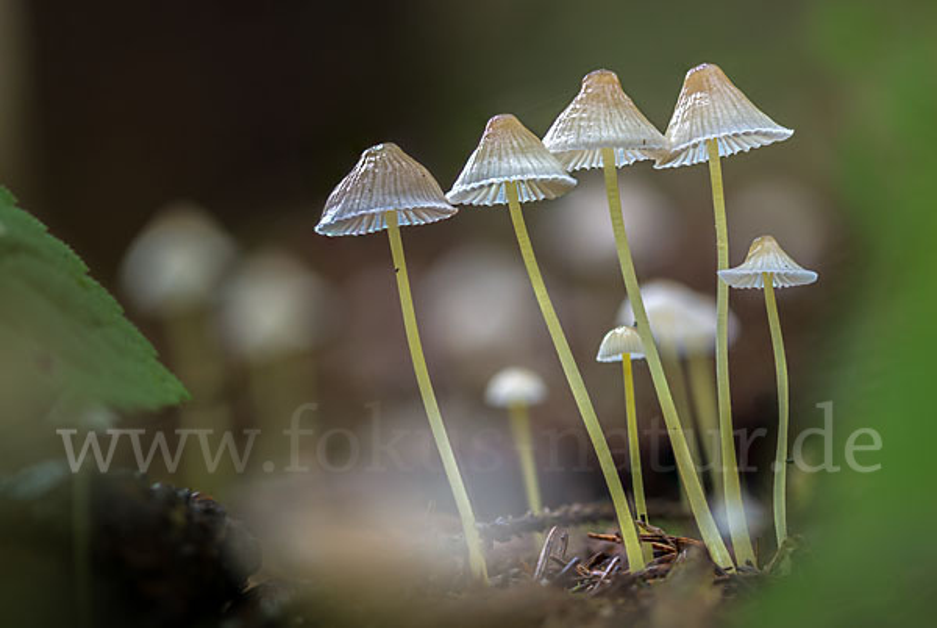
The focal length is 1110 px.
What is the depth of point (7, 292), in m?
0.08
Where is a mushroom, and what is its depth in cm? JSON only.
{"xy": [692, 144], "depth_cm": 13.1}
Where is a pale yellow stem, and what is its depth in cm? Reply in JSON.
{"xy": [725, 371], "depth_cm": 12.5}
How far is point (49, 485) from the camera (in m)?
0.09
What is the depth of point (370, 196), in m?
0.12
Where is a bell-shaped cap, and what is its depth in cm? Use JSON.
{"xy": [383, 194], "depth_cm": 12.3}
